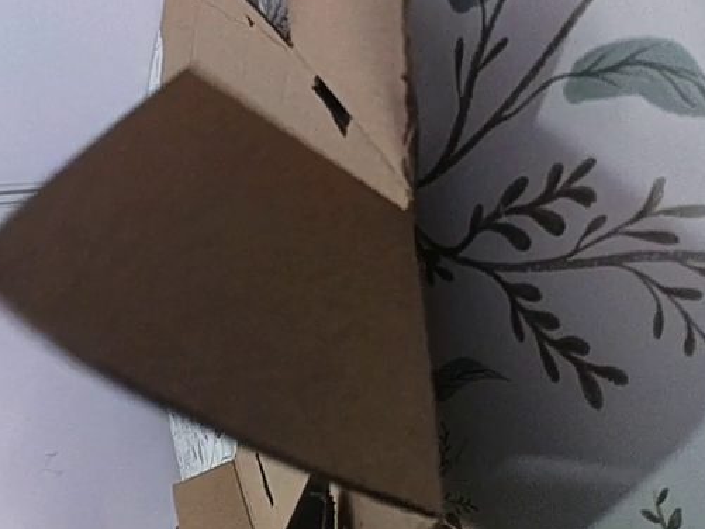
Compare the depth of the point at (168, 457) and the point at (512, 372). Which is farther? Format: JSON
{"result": "point at (168, 457)"}
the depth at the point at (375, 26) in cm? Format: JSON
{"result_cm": 9.8}
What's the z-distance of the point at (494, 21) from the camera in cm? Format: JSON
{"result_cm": 7.3}
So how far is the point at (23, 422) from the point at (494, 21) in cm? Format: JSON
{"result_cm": 79.5}
